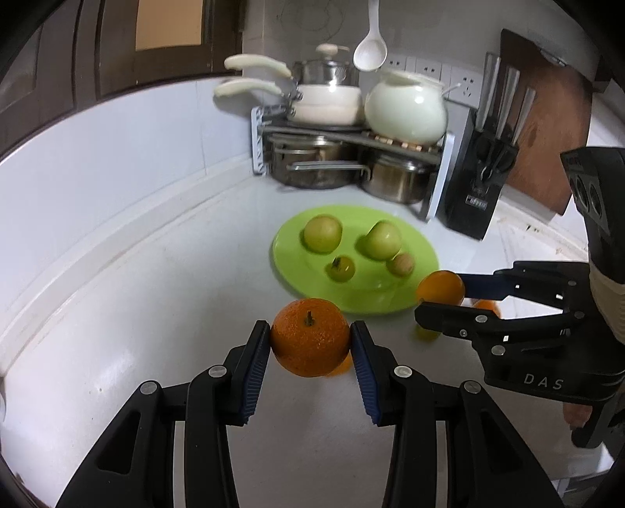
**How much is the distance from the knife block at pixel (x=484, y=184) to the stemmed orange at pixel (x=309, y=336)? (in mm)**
roughly 403mm

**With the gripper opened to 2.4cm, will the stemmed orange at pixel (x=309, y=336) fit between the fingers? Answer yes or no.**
No

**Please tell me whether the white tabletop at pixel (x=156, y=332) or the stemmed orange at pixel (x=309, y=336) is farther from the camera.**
The white tabletop is further away.

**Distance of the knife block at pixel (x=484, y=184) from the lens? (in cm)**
About 31.3cm from the camera.

